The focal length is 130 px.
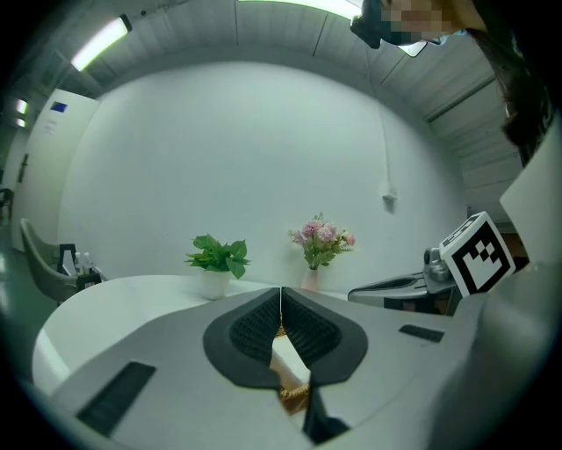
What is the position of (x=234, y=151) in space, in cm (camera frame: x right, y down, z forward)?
(-22.0, -35.1, 57.6)

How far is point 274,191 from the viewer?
0.587m

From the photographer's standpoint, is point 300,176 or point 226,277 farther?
point 300,176

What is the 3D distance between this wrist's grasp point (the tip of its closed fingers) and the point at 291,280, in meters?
0.518

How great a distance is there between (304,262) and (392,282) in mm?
450

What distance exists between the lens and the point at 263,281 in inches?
22.29

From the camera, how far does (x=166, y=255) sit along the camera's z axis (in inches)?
20.63

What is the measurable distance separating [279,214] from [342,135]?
59.3 centimetres

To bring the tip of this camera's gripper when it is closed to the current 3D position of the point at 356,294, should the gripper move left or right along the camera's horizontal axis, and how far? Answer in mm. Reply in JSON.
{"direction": "right", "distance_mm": 88}

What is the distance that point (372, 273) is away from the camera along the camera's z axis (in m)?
0.635

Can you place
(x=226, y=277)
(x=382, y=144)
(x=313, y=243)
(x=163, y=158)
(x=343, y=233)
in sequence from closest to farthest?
(x=226, y=277), (x=313, y=243), (x=343, y=233), (x=163, y=158), (x=382, y=144)

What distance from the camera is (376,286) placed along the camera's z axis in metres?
0.167

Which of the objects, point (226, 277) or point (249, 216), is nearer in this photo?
point (226, 277)

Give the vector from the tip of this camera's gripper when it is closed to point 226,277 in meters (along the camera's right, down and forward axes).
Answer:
(-0.167, 0.104, 0.253)

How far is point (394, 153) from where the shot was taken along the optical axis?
0.713 m

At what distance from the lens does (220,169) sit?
1.858 ft

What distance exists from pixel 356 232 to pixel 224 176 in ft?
2.299

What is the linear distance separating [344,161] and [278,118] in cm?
42.5

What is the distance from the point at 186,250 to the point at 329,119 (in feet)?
3.439

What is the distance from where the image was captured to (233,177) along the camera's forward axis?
0.571 metres

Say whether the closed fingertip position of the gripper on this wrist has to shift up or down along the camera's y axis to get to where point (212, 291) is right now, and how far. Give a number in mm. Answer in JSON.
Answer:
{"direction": "down", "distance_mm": 141}

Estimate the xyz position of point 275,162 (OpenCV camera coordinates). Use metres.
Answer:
(-0.025, -0.294, 0.592)

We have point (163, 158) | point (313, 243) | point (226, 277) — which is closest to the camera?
point (226, 277)

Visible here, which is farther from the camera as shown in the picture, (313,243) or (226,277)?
(313,243)

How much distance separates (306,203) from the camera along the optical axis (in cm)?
60.1

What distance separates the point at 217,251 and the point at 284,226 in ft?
1.050

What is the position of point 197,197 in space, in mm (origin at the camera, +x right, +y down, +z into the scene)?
(-387, -126, 552)
